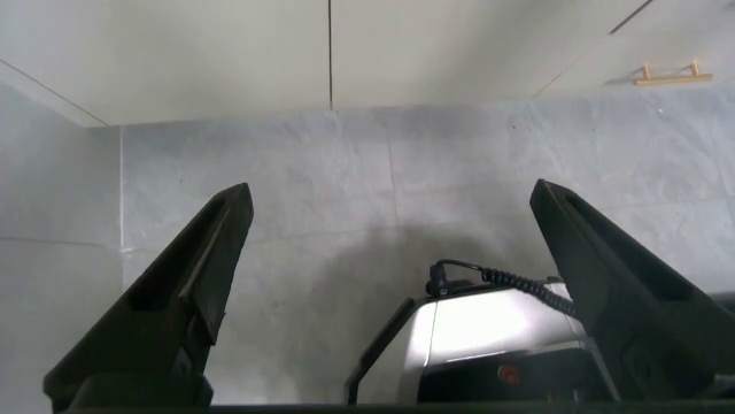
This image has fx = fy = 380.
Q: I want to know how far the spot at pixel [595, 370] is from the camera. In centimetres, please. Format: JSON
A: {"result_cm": 54.7}
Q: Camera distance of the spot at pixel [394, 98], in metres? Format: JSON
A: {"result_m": 0.618}
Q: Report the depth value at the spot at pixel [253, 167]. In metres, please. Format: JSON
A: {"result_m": 0.757}
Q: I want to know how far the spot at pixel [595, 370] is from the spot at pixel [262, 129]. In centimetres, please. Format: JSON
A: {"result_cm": 71.8}
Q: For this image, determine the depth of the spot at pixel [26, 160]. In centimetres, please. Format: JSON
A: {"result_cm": 49.8}
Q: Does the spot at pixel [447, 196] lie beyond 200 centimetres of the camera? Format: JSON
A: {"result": false}
